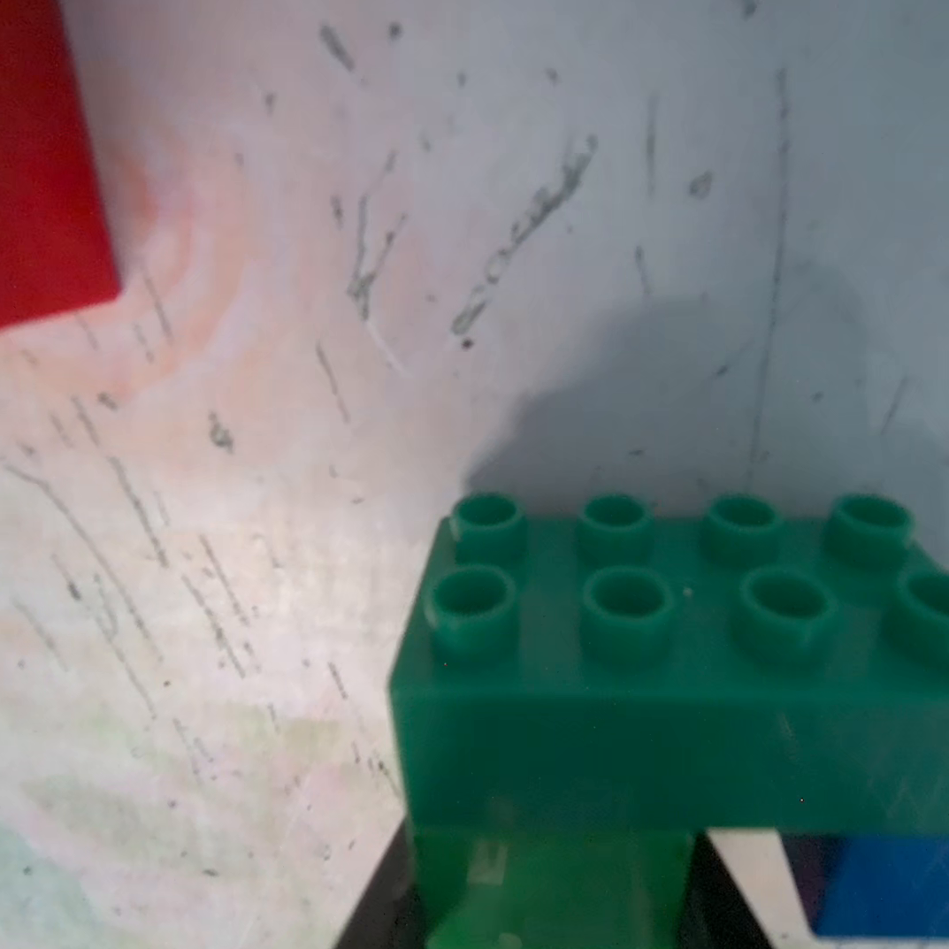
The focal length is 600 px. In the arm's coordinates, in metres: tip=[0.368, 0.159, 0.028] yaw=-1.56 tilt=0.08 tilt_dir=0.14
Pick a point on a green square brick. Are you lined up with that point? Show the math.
Green square brick: pixel (742, 665)
Going straight down, the gripper lands at: (539, 815)
Error right in the image ~ 0.020 m
Error up in the image ~ 0.044 m
Image right, in the arm's axes = (cos(yaw), sin(yaw)) = (cos(-1.56), sin(-1.56)) = (0.011, -1.000)
Image up, in the arm's axes = (-sin(yaw), cos(yaw)) = (1.000, 0.011)
Move = error right * image right + error up * image up = 0.020 * (0.011, -1.000) + 0.044 * (1.000, 0.011) = (0.044, -0.020) m
New position = tip + move = (0.368, 0.159) + (0.044, -0.020) = (0.412, 0.139) m
Distance to move = sqrt(0.044**2 + (-0.020)**2) = 0.048 m
Lined up (within 0.02 m)? 0.048 >= 0.02, so no
